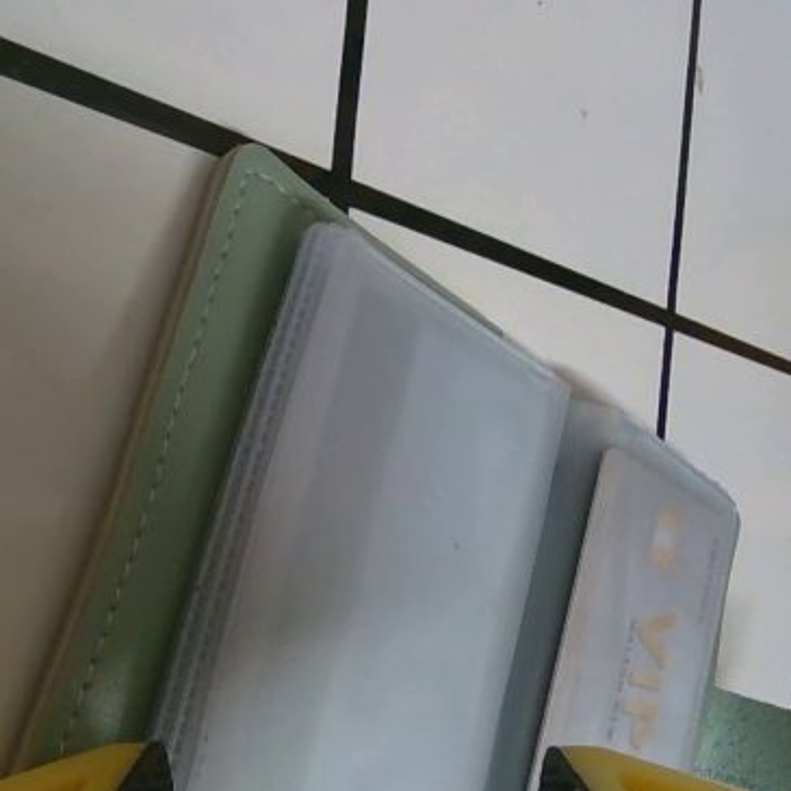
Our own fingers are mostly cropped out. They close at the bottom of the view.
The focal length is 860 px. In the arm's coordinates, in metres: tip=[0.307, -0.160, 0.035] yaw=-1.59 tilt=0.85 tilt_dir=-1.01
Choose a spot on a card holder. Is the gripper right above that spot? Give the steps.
Card holder: at (139, 555)
Where the gripper would land: (259, 745)
Error right in the picture ≈ -0.013 m
Error up in the picture ≈ 0.024 m
Picture right, in the arm's axes = (cos(yaw), sin(yaw)) = (cos(-1.59), sin(-1.59)) = (-0.019, -1.000)
Picture up, in the arm's axes = (-sin(yaw), cos(yaw)) = (1.000, -0.019)
Move = error right × picture right + error up × picture up = -0.013 × (-0.019, -1.000) + 0.024 × (1.000, -0.019) = (0.024, 0.013) m
Target = tip + move = (0.307, -0.160) + (0.024, 0.013) = (0.331, -0.147) m
Distance to move = √(0.024² + 0.013²) = 0.027 m
Lined up (within 0.02 m)? 0.027 ≥ 0.02, so no
